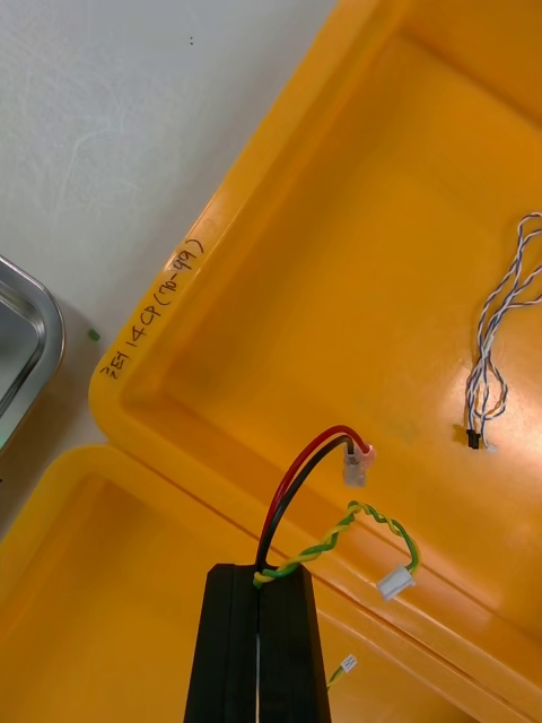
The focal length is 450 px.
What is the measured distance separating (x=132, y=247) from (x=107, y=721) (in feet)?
1.011

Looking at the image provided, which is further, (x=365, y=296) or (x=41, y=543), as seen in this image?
(x=365, y=296)

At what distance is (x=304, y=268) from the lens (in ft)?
0.904

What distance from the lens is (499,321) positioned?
10.74 inches

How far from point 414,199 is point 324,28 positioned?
0.355 feet

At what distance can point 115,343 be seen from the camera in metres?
0.213

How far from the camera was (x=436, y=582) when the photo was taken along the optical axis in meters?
0.270

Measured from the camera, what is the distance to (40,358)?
25.2cm

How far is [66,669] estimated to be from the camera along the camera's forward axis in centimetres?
28.8

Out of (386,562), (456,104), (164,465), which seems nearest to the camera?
(164,465)

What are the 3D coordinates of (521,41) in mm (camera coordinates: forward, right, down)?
(243, 143, -176)

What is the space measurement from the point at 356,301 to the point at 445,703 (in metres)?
0.265

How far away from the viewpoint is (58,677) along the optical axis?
288mm

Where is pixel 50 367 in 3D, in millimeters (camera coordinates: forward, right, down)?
(252, -120, 4)

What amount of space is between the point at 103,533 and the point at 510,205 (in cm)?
32.8

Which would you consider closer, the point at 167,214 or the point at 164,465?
the point at 164,465

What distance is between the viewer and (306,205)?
0.899 ft

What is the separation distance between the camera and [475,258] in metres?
0.273

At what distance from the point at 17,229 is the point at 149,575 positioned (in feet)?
0.774

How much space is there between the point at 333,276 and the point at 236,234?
8.0 centimetres

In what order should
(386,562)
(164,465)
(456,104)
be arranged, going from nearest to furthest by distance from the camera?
(164,465) < (386,562) < (456,104)

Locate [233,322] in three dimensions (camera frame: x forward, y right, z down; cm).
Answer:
(27.8, -1.8, -2.4)

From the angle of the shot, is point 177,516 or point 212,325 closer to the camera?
point 177,516
